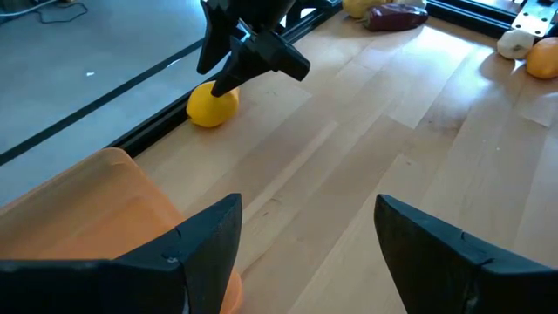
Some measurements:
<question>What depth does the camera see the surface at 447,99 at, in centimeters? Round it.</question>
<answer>40 centimeters.</answer>
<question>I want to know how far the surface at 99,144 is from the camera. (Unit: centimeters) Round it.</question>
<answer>140 centimeters.</answer>
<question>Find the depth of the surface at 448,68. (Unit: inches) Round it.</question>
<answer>18 inches.</answer>
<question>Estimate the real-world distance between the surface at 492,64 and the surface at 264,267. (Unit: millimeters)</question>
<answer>486 millimeters.</answer>
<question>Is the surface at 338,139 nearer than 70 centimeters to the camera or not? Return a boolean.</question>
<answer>True</answer>
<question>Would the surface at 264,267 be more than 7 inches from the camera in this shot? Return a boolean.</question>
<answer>True</answer>
